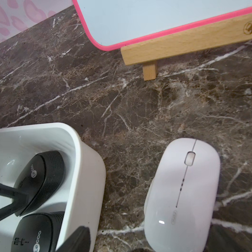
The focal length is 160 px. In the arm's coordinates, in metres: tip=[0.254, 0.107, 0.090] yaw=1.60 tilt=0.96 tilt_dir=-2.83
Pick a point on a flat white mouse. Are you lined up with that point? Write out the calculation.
Flat white mouse: at (182, 198)
Going straight down, the gripper lands at: (168, 232)
Offset right in the image ≈ 0.014 m
Offset up in the image ≈ 0.025 m
Image right, in the arm's axes = (cos(yaw), sin(yaw)) = (cos(1.60), sin(1.60)) = (-0.029, 1.000)
Image up, in the arm's axes = (-sin(yaw), cos(yaw)) = (-1.000, -0.029)
Move = offset right * image right + offset up * image up = 0.014 * (-0.029, 1.000) + 0.025 * (-1.000, -0.029) = (-0.025, 0.013) m
New position = tip + move = (0.254, 0.107) + (-0.025, 0.013) = (0.229, 0.120) m
Distance to move = sqrt((-0.025)^2 + 0.013^2) = 0.028 m
Lined up (within 0.02 m)? 0.028 >= 0.02, so no
